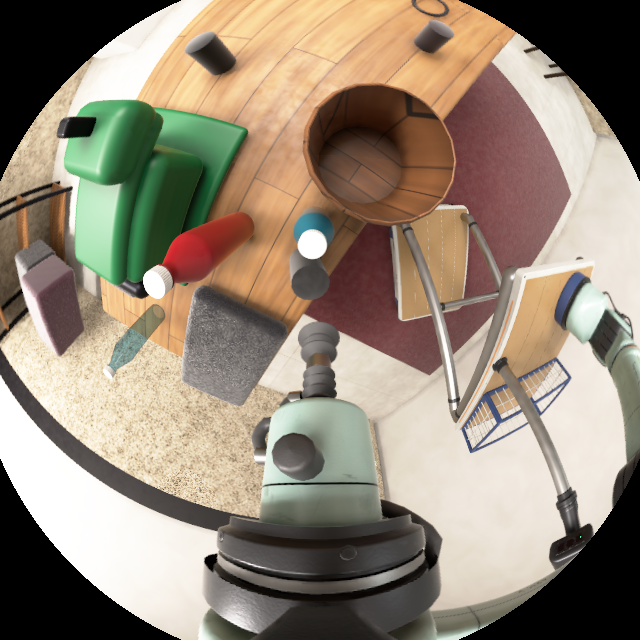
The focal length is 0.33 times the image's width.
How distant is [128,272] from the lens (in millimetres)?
271

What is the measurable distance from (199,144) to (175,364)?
6.001ft

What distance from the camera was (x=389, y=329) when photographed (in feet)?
5.133

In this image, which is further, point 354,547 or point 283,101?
point 283,101

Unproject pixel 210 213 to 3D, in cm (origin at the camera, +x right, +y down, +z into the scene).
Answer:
(-25.1, -24.5, 39.4)

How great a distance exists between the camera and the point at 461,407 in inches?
23.93

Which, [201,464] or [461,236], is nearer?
[461,236]

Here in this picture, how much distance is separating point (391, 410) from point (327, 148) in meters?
2.611

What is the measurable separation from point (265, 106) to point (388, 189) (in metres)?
0.322

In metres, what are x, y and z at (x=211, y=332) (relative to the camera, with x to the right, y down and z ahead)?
(-0.294, 0.034, 0.516)

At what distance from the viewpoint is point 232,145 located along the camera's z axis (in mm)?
291

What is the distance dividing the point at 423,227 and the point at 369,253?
1.220 ft

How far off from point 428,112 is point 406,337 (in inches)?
63.67

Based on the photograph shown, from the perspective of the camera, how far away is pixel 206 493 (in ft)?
3.129

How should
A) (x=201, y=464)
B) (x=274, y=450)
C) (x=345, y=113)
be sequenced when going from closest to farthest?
(x=274, y=450)
(x=345, y=113)
(x=201, y=464)

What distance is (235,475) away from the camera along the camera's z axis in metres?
1.183

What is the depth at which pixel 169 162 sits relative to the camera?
0.198 meters

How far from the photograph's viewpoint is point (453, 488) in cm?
113.9

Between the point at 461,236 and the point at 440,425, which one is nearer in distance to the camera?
the point at 461,236

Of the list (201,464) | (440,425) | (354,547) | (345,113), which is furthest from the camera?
(440,425)

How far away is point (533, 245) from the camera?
1068 millimetres

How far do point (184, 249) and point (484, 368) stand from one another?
72.4 centimetres

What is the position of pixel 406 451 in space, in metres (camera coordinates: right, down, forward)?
(0.934, 1.420, 1.827)
